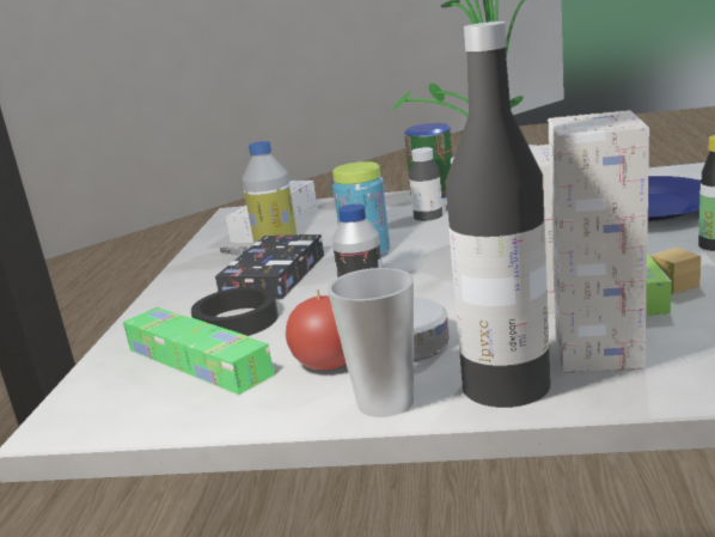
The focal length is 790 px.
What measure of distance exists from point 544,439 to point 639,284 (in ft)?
0.505

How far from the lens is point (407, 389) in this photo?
0.665 meters

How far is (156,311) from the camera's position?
86.6cm

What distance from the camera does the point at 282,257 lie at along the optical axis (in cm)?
99.8

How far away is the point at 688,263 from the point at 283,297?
17.79 inches

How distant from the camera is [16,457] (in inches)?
26.98

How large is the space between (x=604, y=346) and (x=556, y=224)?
114 mm

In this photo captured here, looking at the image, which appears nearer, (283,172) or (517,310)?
(517,310)

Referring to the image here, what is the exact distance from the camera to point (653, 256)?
843 millimetres

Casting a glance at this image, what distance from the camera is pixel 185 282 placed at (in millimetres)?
1050

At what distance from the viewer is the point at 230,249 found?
1.131m

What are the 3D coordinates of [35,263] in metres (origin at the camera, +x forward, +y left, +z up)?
(2.042, 0.825, 0.012)

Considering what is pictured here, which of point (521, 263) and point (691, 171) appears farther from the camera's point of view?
point (691, 171)

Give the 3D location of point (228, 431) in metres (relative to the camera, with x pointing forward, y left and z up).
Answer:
(0.676, 0.110, -0.139)

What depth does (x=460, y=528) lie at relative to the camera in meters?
1.600

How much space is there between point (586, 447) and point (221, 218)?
33.39 inches

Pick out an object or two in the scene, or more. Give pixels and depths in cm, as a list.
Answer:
- bottle (497,238): 60.5 cm
- block (679,268): 81.9 cm

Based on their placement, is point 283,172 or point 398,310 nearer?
point 398,310
